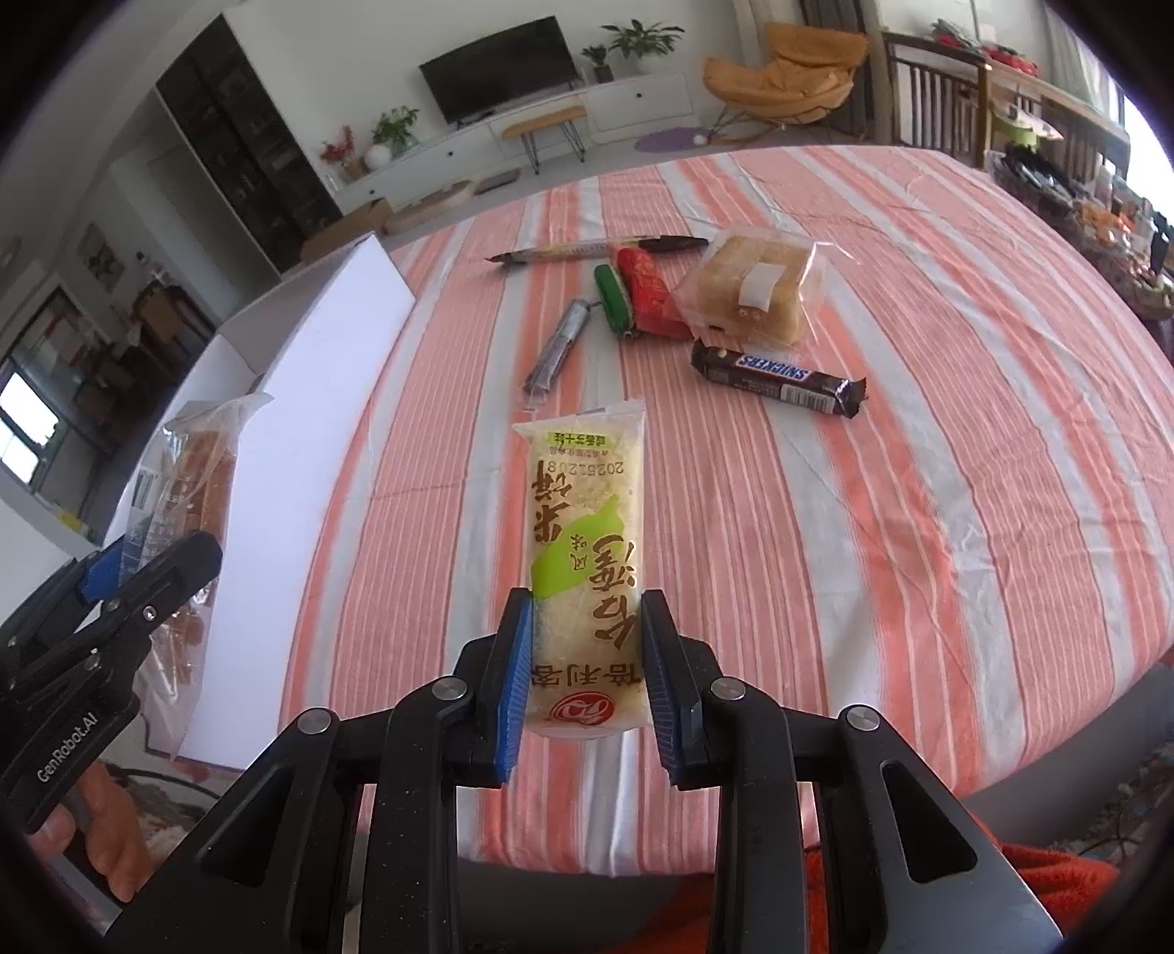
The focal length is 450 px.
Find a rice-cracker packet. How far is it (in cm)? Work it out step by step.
Pixel: (588, 559)
Edges: (527, 574), (639, 570)
Apparent size = √((639 − 527)² + (574 − 570)²) = 112 px
Physical size ≈ 2.9 cm
Depth = focal length × physical size / apparent size = 450 × 2.9 / 112 = 11.7 cm
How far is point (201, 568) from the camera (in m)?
0.114
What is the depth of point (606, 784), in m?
0.166
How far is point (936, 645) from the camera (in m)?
0.148
